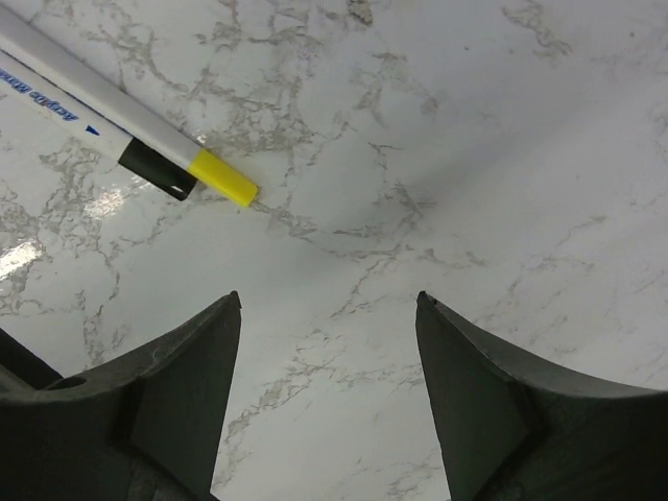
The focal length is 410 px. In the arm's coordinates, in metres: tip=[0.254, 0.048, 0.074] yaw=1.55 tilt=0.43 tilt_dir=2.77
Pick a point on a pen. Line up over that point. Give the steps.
Pen: pixel (22, 42)
Going straight down, the gripper lands at: (307, 235)
Error right in the picture ≈ -0.102 m
Error up in the picture ≈ 0.087 m
Picture right, in the arm's axes = (cos(yaw), sin(yaw)) = (cos(1.55), sin(1.55)) = (0.021, 1.000)
Picture up, in the arm's axes = (-sin(yaw), cos(yaw)) = (-1.000, 0.021)
Move = error right × picture right + error up × picture up = -0.102 × (0.021, 1.000) + 0.087 × (-1.000, 0.021) = (-0.089, -0.100) m
New position = tip + move = (0.254, 0.048) + (-0.089, -0.100) = (0.165, -0.052) m
Distance to move = √((-0.089)² + (-0.100)²) = 0.134 m
Already lined up (within 0.02 m)? 0.134 ≥ 0.02, so no
